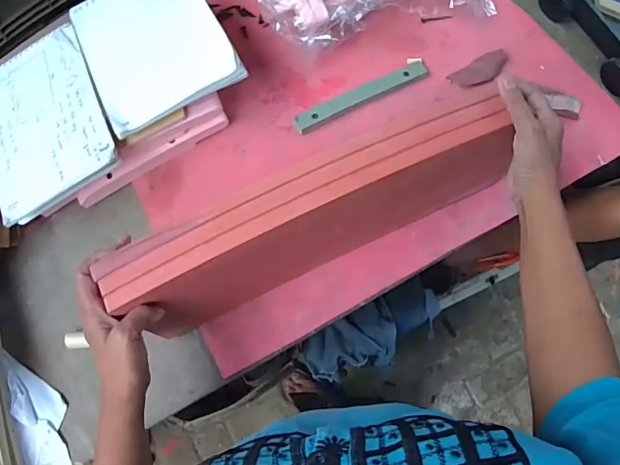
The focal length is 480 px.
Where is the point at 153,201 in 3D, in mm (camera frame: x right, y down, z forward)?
(-181, -39, 539)

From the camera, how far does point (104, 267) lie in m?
0.38

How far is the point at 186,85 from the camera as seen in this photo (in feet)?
1.54

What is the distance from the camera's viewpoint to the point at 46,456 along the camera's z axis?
1.585ft

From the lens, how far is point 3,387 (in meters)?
0.49

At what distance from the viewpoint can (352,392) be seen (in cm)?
115.0

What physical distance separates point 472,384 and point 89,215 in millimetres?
1023

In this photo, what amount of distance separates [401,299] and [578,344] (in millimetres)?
429

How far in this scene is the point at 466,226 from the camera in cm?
53.3

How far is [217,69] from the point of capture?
470mm

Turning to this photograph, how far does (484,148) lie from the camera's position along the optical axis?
484 mm

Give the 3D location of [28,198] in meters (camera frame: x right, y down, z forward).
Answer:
(-0.302, -0.046, 0.456)

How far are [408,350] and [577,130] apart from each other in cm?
75.8

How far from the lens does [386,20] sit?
59.2cm

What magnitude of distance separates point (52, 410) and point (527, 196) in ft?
1.85

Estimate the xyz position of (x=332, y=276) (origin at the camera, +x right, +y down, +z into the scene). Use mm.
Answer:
(24, 47, 515)
